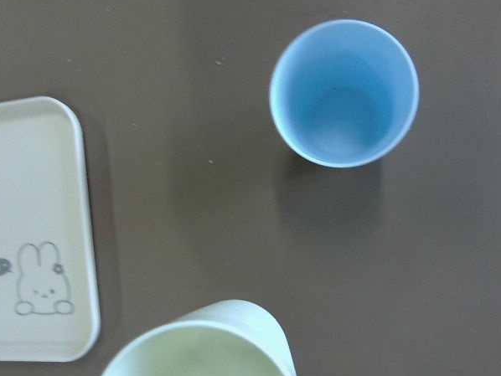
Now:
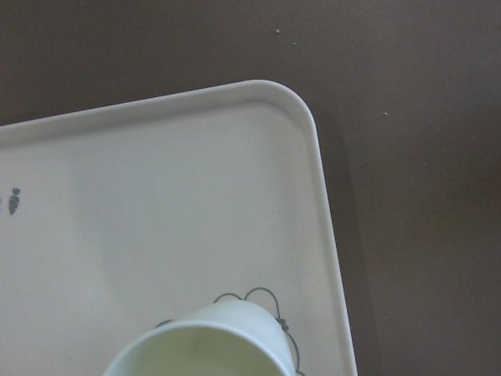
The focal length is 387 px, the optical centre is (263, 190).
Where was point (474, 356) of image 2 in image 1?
hidden
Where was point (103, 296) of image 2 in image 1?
out of view
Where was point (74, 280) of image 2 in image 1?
out of view
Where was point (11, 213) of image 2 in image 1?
out of view
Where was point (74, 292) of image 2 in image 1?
out of view
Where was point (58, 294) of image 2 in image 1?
out of view
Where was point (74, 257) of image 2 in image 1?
out of view
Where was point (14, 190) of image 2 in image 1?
out of view
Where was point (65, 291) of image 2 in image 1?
out of view
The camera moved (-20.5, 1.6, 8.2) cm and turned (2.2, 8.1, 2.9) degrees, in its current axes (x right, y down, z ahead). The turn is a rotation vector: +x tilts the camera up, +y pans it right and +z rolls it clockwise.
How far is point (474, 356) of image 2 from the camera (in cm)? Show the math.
Match in image 1: hidden, so can't triangulate
Estimated depth ≈ 22.5 cm
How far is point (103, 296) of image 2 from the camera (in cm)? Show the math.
Match in image 1: out of view, so can't triangulate
Estimated depth ≈ 24.2 cm
